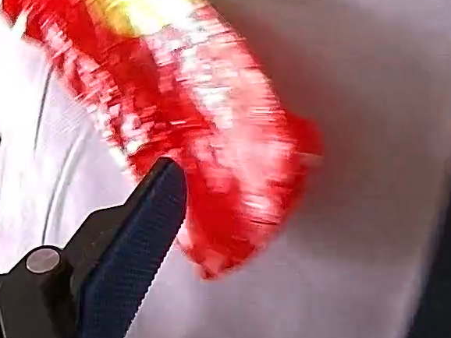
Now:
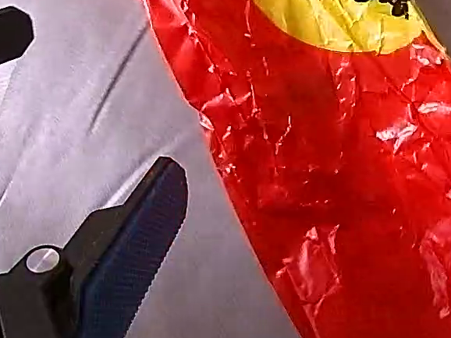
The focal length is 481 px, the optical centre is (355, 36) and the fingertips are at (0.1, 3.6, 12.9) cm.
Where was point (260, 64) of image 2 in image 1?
[105, 57]
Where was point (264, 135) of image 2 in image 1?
[124, 106]
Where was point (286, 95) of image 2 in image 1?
[122, 70]
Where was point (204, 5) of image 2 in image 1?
[73, 35]
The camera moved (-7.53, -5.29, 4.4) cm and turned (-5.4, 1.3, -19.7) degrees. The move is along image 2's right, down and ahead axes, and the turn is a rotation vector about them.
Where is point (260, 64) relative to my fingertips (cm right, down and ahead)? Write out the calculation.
In image 1: (105, 57)
Lens distortion: too large to triangulate
Depth by eye ~ 13.6 cm
Right of the camera = (x - centre x) * depth / focal length = (260 - 355) * 13.6 / 481 = -2.7 cm
Down from the camera = (y - centre y) * depth / focal length = (64 - 36) * 13.6 / 481 = 0.8 cm
Offset = (right, down, depth) - fingertips = (-2.7, 0.8, 13.6) - (0.1, 3.6, 12.9) = (-2.8, -2.8, 0.7) cm
Would closing now pinch that exact spot? no
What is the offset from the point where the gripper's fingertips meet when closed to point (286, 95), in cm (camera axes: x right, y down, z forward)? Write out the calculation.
In image 1: (122, 70)
Lens distortion: too large to triangulate
Depth by eye ~ 13.4 cm
Right of the camera = (x - centre x) * depth / focal length = (286 - 355) * 13.4 / 481 = -1.9 cm
Down from the camera = (y - centre y) * depth / focal length = (95 - 36) * 13.4 / 481 = 1.6 cm
Offset = (right, down, depth) - fingertips = (-1.9, 1.6, 13.4) - (0.1, 3.6, 12.9) = (-2.0, -2.0, 0.5) cm
Would closing now pinch that exact spot? maybe
